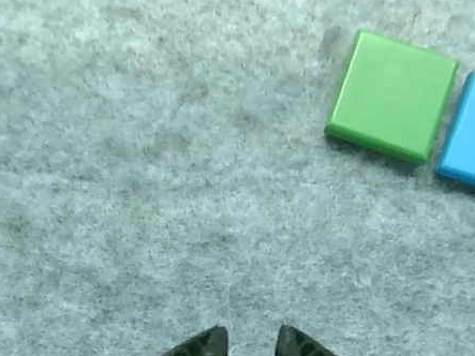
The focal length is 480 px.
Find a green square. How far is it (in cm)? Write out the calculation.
Pixel: (388, 107)
Endpoints: (374, 149), (408, 45)
Apparent size = √((408 - 374)² + (149 - 45)²) = 109 px
Actual size ≈ 3.8 cm
Distance = focal length · actual size / apparent size = 480 · 3.8 / 109 = 16.7 cm
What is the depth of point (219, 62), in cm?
17.1
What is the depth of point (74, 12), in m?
0.173
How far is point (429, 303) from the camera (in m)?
0.163
